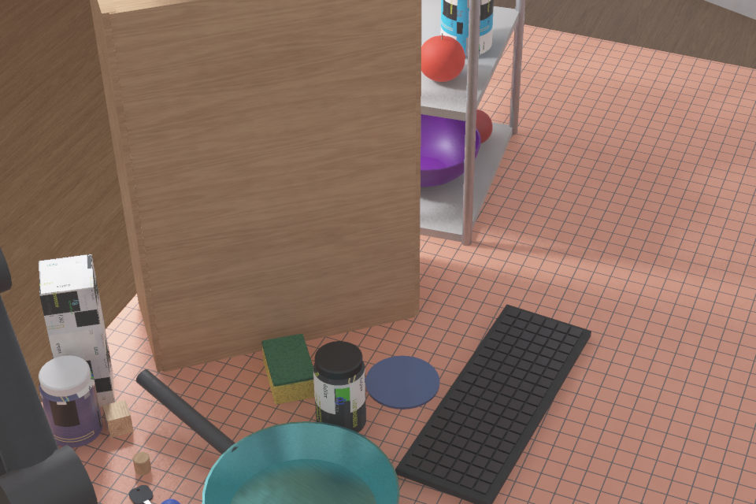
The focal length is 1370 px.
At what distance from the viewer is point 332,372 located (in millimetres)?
1717

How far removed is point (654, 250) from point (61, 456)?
3.982ft

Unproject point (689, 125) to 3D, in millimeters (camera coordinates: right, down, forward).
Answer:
(539, -219, 2363)

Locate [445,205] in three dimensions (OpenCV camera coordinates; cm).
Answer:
(10.7, -7.3, 216.6)

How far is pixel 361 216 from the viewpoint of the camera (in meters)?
1.836

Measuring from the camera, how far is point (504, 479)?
171.8 centimetres

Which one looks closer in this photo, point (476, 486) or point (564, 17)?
point (476, 486)

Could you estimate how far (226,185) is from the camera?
1.739m

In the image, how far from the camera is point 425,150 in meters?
2.276

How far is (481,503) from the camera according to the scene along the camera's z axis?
1691 mm

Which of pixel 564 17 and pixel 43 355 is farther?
pixel 564 17

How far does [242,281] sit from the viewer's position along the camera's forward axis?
1841 millimetres

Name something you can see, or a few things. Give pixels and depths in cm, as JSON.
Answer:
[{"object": "sponge", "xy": [288, 368], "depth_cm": 183.8}, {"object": "box", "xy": [76, 317], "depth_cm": 174.1}]

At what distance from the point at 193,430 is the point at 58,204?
203.6 centimetres

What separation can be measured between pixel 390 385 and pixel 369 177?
0.945 ft

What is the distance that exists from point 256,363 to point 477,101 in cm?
49.8

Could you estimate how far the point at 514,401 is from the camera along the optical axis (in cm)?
181.7

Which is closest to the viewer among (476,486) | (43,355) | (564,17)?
(476,486)
